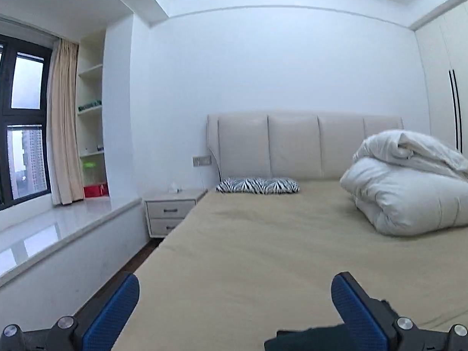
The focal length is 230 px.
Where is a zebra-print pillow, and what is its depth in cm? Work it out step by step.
Position in the image: (232, 185)
Endpoints: (217, 186), (298, 186)
Size in the image = 298 - 217 = 81 px
True size: about 56.7 cm
Distance = focal length * true size / size in the image = 230 * 56.7 / 81 = 161.0 cm
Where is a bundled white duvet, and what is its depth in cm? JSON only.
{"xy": [412, 185], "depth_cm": 65.4}
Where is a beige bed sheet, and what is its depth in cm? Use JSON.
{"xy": [249, 266], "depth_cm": 60.8}
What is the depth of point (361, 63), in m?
1.72
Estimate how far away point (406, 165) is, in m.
0.71
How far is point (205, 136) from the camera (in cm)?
206.3
